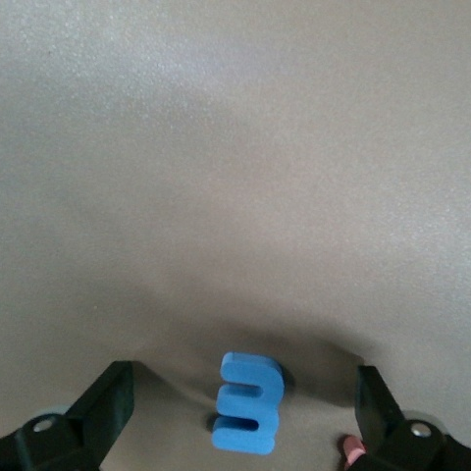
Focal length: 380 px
> From this vantage point, how far off is the blue three-pronged letter seen at (247, 405)? In metres, please.
roughly 0.140 metres
> How far should the jaws open to grab the blue three-pronged letter seen at (247, 405)? In metres, please.
roughly 0.023 metres
> wondering how long the blue three-pronged letter seen at (247, 405) is
In metres, please.
roughly 0.037 metres
